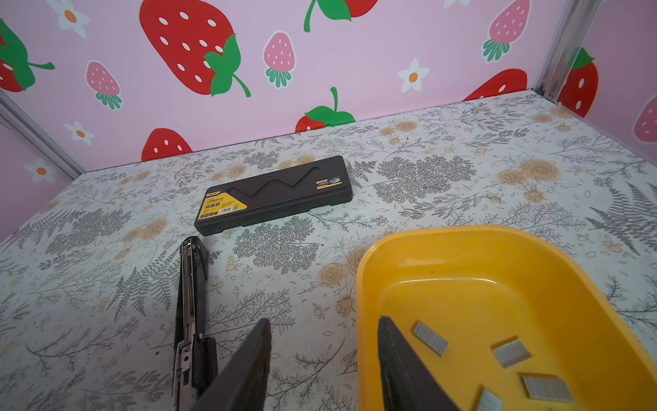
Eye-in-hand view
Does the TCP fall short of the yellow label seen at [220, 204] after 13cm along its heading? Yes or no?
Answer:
yes
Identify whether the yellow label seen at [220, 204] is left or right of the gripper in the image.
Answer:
The yellow label seen at [220, 204]? left.
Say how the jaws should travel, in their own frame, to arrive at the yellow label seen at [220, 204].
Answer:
You'd move 16.4cm left, 8.6cm down and 26.8cm forward.
